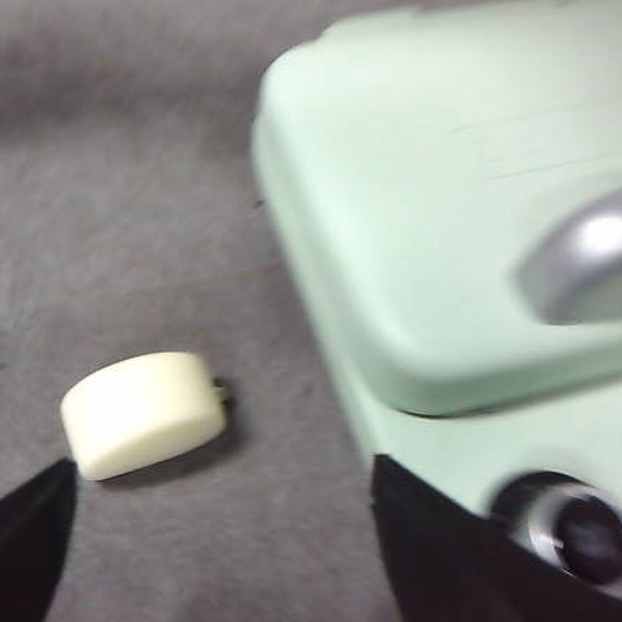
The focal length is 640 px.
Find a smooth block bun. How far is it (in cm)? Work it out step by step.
Location: (145, 411)
Edge pixels: (67, 437), (220, 385)
Size in the image = sqrt((220 - 67)^2 + (437 - 385)^2) = 162 px
True size: about 6.5 cm
Distance = focal length * true size / size in the image = 640 * 6.5 / 162 = 25.7 cm
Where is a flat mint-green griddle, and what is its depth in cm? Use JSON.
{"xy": [438, 201], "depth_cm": 22.4}
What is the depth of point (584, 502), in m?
0.19
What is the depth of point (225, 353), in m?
0.29
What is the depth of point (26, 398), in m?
0.28
